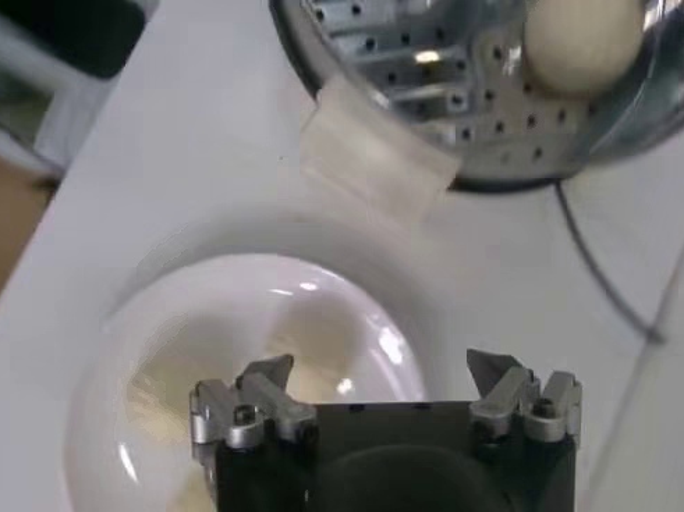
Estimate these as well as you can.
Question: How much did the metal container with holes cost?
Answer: The photo doesn't show what it cost, so I can't tell.

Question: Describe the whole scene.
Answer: A black gripper with two metal-tipped fingers reaches over a white tabletop. Below it is a shiny white dish holding pale, rounded items, and at the top right is a metal container with holes that has a smooth, pale, round item inside. A thin dark cable runs along the table on the right.

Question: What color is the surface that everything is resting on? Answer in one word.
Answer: White

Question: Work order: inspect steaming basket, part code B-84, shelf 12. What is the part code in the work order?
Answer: B-84

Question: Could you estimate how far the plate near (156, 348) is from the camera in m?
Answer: 0.413 metres

